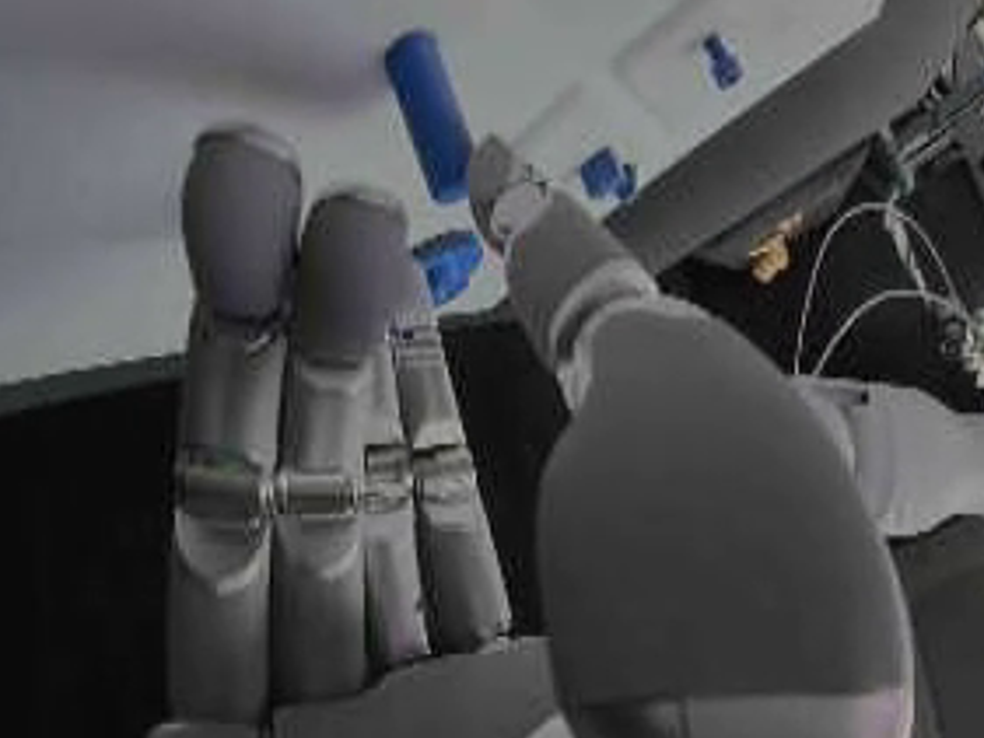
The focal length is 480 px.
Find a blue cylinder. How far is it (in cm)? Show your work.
Position in the image: (428, 103)
Opposite edges: (405, 37), (461, 196)
Size in pixels = sqrt((461 - 405)^2 + (196 - 37)^2) = 169 px
Physical size ≈ 4.3 cm
Depth = focal length * physical size / size in pixels = 480 * 4.3 / 169 = 12.2 cm
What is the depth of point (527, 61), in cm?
16.5
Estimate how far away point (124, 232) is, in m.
0.128
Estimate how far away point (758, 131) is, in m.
0.349
